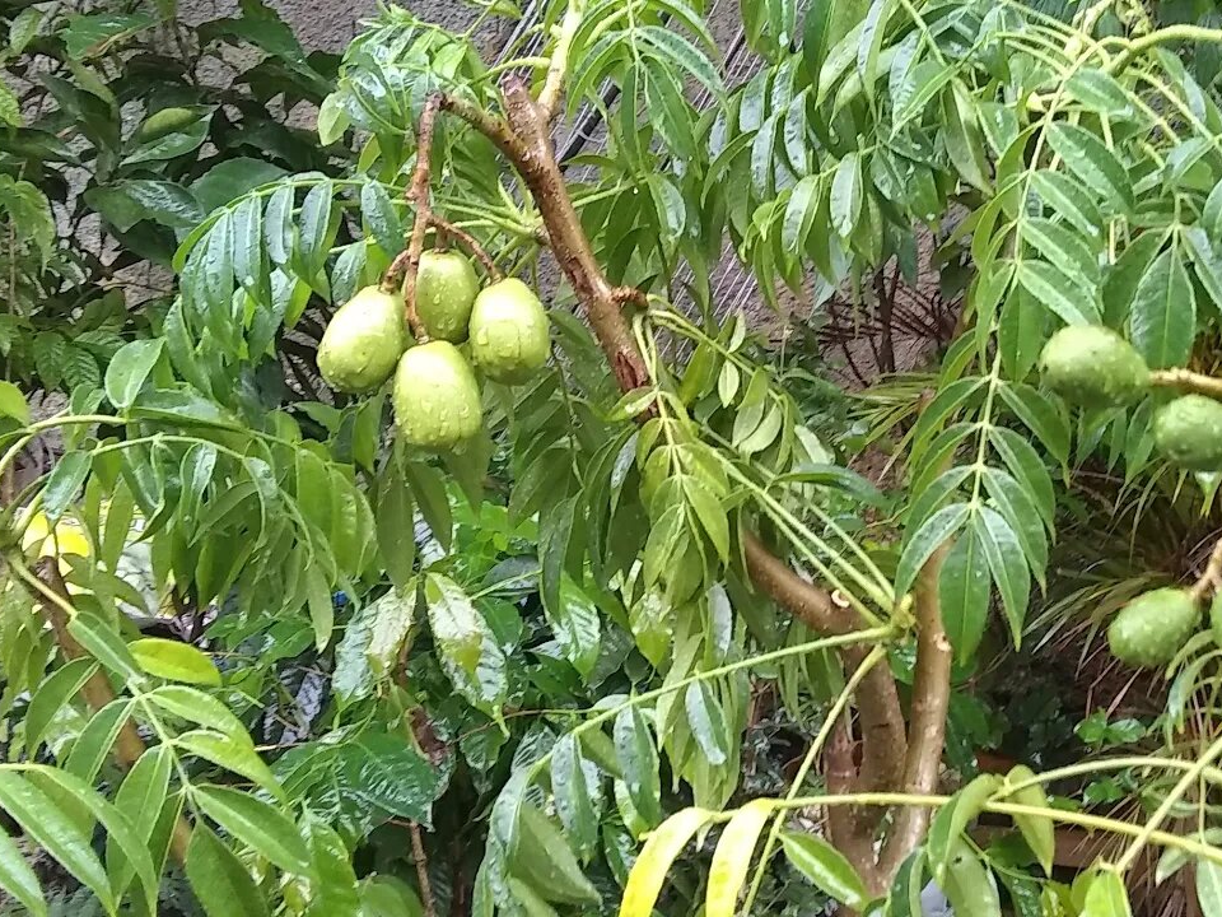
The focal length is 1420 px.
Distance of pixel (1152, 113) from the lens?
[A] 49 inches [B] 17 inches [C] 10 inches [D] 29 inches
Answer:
A
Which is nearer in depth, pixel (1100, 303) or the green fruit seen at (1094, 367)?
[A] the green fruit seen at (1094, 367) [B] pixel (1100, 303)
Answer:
A
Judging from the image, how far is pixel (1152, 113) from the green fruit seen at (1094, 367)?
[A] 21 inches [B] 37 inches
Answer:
A
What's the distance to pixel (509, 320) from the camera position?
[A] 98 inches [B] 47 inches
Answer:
B
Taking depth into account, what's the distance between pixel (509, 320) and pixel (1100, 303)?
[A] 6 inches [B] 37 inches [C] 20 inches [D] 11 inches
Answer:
C
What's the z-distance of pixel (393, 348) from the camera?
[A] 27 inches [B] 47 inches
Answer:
B
